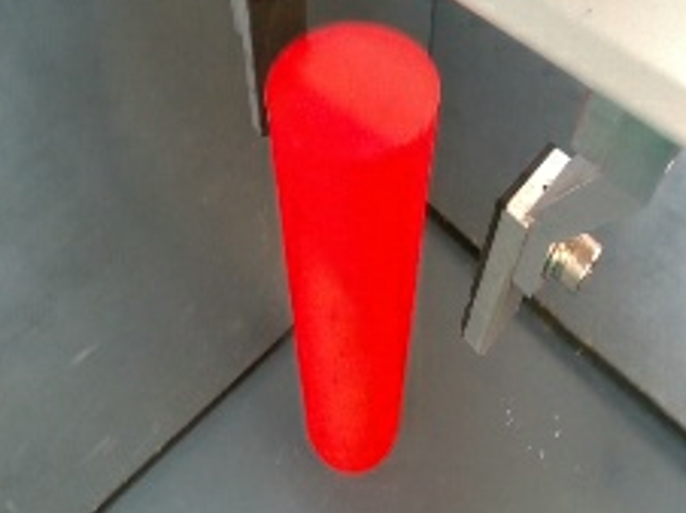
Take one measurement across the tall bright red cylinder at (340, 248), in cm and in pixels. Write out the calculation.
Actual span: about 4.3 cm
Opposite edges: (286, 248), (420, 248)
Span in pixels = 420 - 286 = 134 px
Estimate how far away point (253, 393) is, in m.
0.261
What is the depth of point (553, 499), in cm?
23.1
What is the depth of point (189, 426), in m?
0.252
